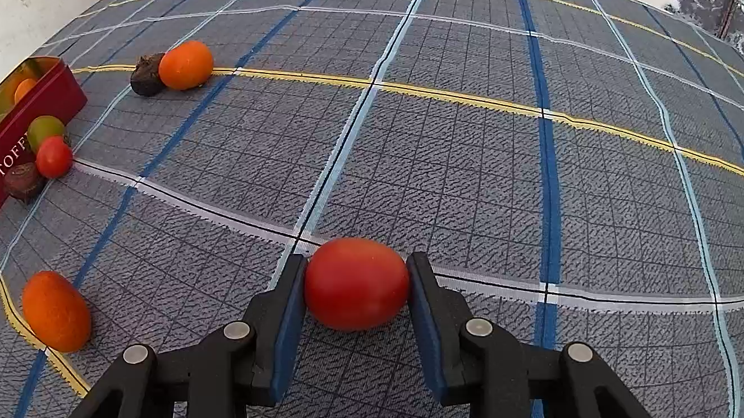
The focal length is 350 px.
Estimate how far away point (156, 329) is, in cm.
11.7
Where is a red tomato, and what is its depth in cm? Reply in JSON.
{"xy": [354, 282], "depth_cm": 9.6}
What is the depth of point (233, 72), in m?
0.232
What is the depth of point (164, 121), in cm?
20.4
